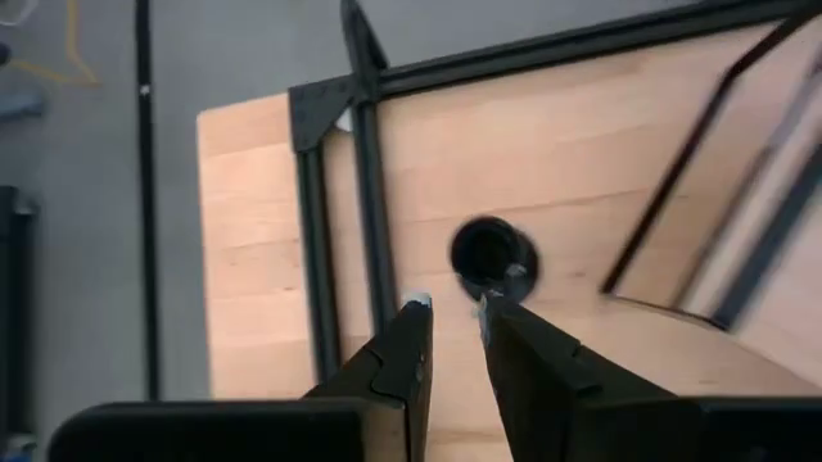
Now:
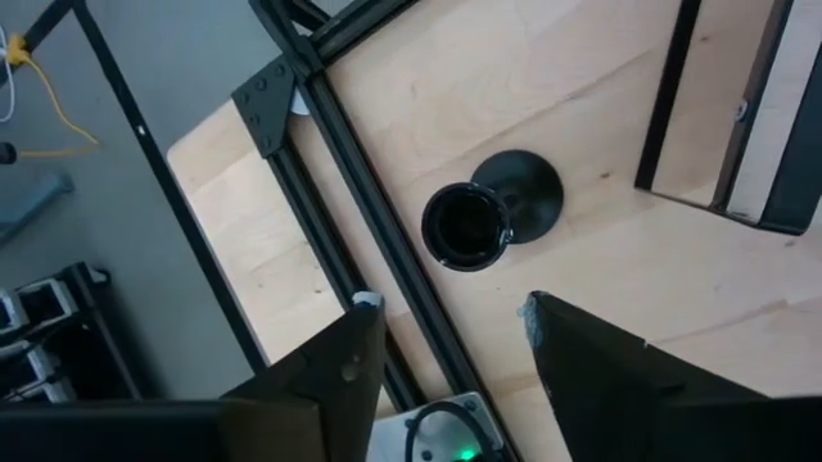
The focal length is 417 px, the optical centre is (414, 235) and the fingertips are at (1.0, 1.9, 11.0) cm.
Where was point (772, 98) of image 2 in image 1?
[720, 247]
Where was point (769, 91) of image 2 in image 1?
[720, 241]
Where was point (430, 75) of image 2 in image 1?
[464, 141]
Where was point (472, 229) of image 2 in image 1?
[483, 262]
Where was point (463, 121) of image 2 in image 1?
[476, 188]
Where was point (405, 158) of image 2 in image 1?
[414, 200]
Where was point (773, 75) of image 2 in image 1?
[725, 232]
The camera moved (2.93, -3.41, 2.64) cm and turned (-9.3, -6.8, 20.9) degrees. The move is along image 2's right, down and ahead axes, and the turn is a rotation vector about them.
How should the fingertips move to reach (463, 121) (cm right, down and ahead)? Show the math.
In image 1: (476, 188)
Lens distortion: small
Without the rotation = (476, 188) rotated by (9.3, 6.8, -20.9) degrees = (495, 87)
Disparity in y = 87 - 121 = -34 px
Pixels from centre = 87 - 235 = -148 px
Depth = (focal length * move down - pixels from centre * move ahead) / disparity = (417 * (-3.41) - (-148) * 2.64) / (-34) = (-1421.97 - (-390.72)) / (-34) = -1031.25 / (-34) = 30.3 cm
Right of the camera = (x - centre x) * depth / focal length = (463 - 414) * 30.3 / 417 = 3.6 cm
Down from the camera = (y - centre y) * depth / focal length = (121 - 235) * 30.3 / 417 = -8.3 cm
Offset = (right, down, depth) - fingertips = (3.6, -8.3, 30.3) - (1.0, 1.9, 11.0) = (2.6, -10.2, 19.3) cm
Between the fingers? no
